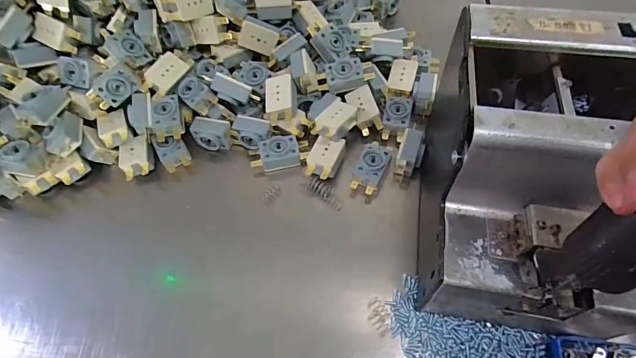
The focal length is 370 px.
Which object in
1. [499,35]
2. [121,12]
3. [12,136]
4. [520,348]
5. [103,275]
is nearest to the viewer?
[499,35]

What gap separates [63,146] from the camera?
0.338 meters

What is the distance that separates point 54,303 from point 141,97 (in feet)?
0.645

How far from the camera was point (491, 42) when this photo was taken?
0.762ft

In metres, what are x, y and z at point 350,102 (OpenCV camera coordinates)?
(0.033, -0.078, 0.375)

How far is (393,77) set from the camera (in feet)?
1.278

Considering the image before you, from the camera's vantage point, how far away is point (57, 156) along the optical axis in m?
0.350

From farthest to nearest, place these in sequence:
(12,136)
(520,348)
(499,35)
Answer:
(12,136), (520,348), (499,35)

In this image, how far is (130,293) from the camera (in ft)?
0.990

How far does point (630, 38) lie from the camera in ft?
0.726

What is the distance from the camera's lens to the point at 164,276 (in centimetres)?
31.2

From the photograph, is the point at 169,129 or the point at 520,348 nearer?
the point at 520,348

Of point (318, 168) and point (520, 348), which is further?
point (318, 168)

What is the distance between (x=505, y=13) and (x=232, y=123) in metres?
0.248

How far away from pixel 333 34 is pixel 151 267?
0.284 meters

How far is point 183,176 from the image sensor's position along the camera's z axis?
1.213 feet

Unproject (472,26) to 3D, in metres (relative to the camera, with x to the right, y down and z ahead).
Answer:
(0.100, -0.099, 0.237)

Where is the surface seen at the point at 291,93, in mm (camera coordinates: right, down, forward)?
(-26, -83, 353)

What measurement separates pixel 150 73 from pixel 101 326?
22.9cm

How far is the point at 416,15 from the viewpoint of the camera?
48.2 cm

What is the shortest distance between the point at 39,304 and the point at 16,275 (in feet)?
0.130

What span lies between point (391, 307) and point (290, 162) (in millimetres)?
158

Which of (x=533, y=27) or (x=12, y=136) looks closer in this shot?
(x=533, y=27)
